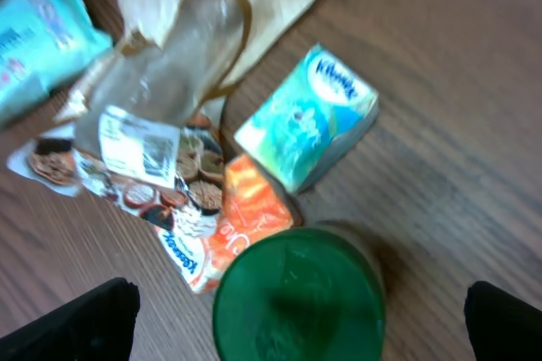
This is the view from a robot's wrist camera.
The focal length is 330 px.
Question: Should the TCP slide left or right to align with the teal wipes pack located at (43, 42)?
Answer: left

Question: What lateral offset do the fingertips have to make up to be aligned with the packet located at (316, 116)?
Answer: 4 mm right

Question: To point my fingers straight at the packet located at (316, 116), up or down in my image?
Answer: up

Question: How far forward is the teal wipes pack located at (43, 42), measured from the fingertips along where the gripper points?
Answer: 186 mm

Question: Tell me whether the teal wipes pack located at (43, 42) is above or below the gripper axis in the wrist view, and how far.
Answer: 60 mm up

